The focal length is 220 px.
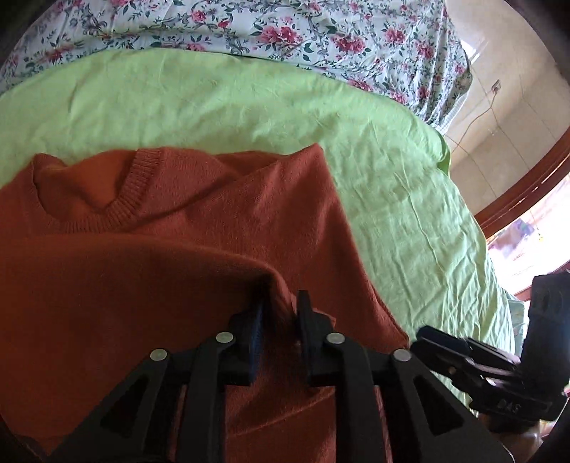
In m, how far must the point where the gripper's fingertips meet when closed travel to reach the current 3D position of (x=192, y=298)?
0.059

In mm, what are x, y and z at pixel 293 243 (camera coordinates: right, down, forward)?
(10, 3, 179)

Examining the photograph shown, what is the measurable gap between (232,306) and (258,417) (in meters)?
0.083

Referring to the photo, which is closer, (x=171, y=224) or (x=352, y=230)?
(x=171, y=224)

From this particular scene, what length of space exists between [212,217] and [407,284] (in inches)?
8.76

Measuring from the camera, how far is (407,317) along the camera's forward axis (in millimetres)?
207

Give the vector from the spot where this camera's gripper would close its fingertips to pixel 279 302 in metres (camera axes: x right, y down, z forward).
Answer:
(-0.001, -0.001, -0.015)

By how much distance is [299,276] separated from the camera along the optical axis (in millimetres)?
173

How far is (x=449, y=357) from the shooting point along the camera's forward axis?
0.354ft

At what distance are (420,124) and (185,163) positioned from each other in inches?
18.94

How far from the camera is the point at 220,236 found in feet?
0.543

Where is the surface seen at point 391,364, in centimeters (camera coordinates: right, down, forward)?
(3.9, 4.5, 6.2)

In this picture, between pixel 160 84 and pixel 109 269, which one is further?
pixel 160 84

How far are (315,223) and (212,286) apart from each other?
0.100m

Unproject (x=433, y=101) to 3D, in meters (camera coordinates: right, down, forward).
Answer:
(0.351, -0.321, 0.344)

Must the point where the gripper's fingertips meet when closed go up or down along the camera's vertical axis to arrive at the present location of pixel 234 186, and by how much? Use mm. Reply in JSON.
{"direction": "up", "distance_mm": 79}

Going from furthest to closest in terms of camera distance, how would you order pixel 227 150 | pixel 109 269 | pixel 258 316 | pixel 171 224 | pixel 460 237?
pixel 460 237
pixel 227 150
pixel 171 224
pixel 109 269
pixel 258 316

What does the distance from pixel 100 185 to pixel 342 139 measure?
0.288m

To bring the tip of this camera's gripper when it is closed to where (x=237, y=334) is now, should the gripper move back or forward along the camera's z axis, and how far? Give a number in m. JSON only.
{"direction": "back", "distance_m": 0.049}

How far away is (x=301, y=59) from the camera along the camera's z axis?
0.214m

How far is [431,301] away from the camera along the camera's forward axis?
227mm

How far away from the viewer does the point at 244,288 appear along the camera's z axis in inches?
5.22

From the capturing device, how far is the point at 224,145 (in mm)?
209

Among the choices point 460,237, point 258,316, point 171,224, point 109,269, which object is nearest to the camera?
point 258,316

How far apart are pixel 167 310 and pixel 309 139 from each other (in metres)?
0.236

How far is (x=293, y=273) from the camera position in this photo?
172mm

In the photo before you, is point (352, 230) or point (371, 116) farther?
point (371, 116)
